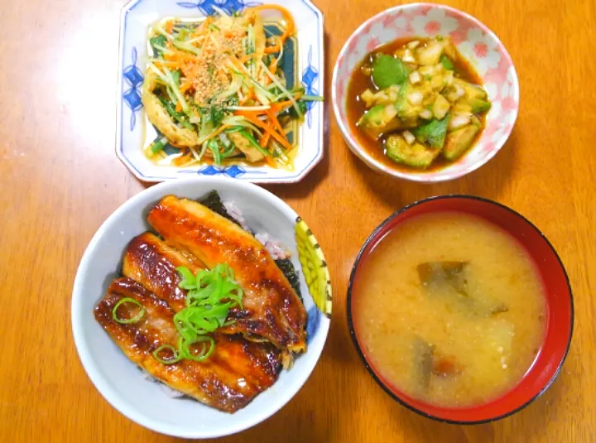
Distance (the red lacquer soup bowl at (553,310), the avocado slice at (410,152)) (cm) = 12.1
the red lacquer soup bowl at (553,310) camera distance (cm) = 43.2
the grilled sardine fillet at (189,376) → the surface at (580,216) length (cm) = 25.5
true distance the surface at (188,122) to the surface at (189,113) (cm) = 0.6
the grilled sardine fillet at (189,376) depth from viewpoint (cm) = 40.3
the surface at (580,216) distance from viewpoint (cm) = 48.9
